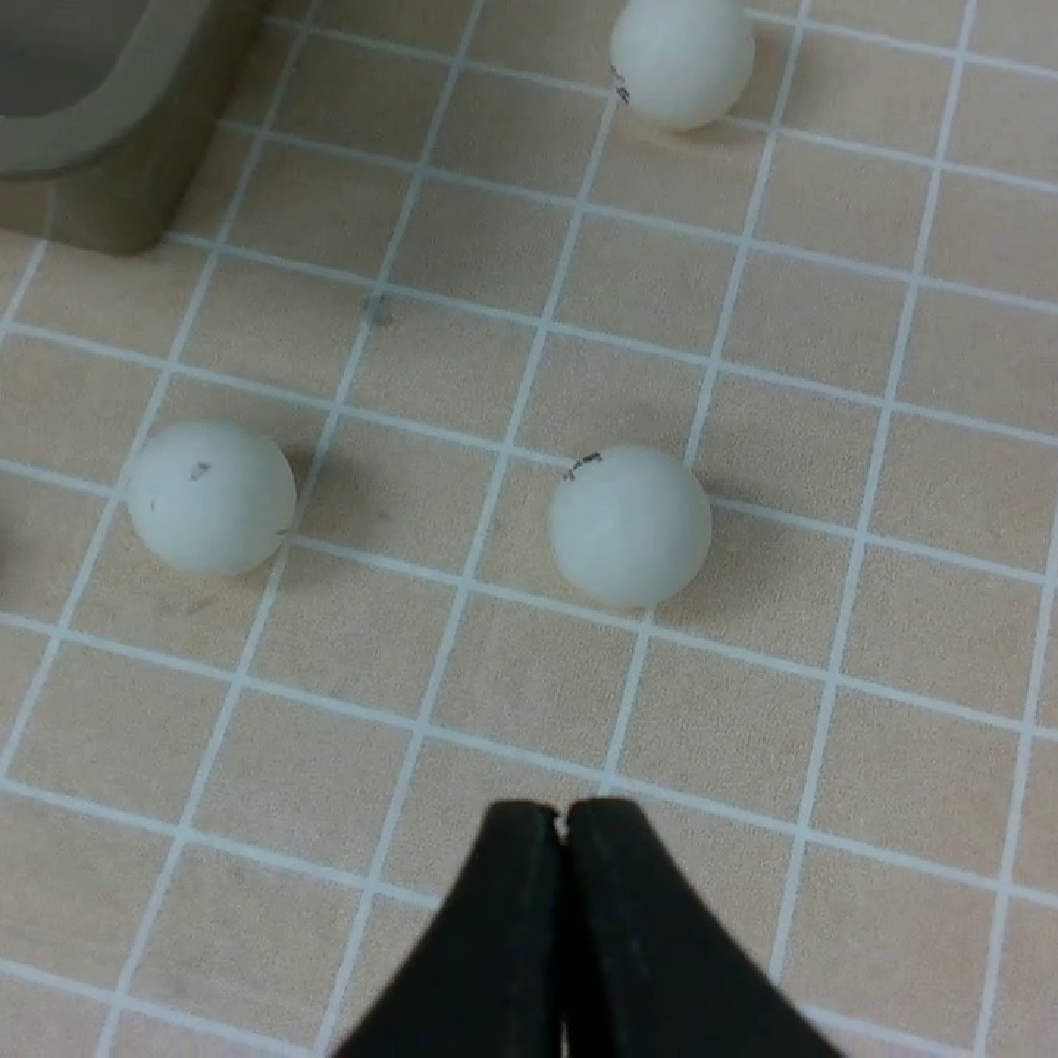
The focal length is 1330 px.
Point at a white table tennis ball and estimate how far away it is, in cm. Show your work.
Pixel: (629, 512)
Endpoints: (548, 526), (710, 526)
Size in pixels = 710 - 548 = 162 px
True size: about 3.8 cm
Distance = focal length * true size / size in pixels = 1330 * 3.8 / 162 = 31.2 cm
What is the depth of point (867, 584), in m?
0.341
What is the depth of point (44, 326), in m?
0.369
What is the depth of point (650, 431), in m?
0.357
